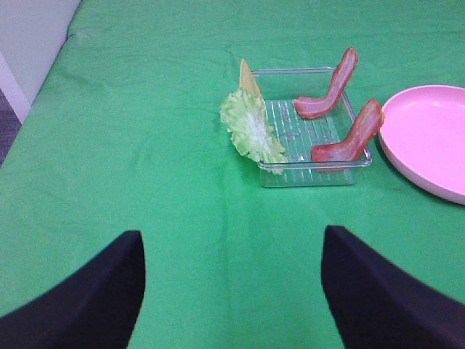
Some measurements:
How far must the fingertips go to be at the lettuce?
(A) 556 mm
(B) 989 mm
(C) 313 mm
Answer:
(C) 313 mm
